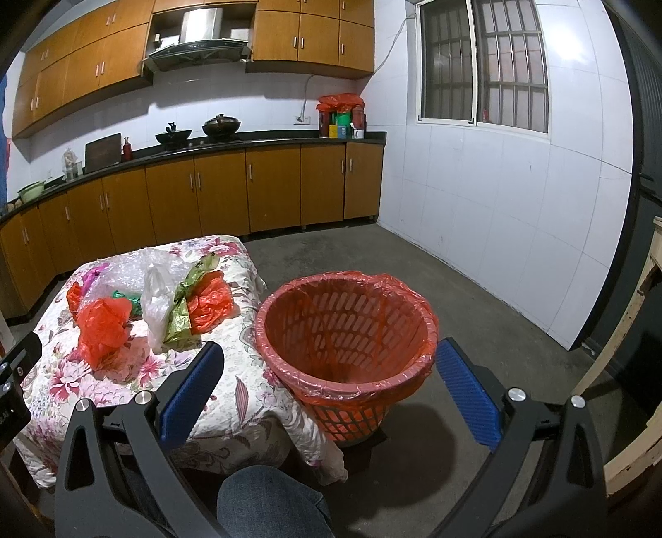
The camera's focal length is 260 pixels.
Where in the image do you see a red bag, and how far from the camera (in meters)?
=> (346, 335), 0.5 m
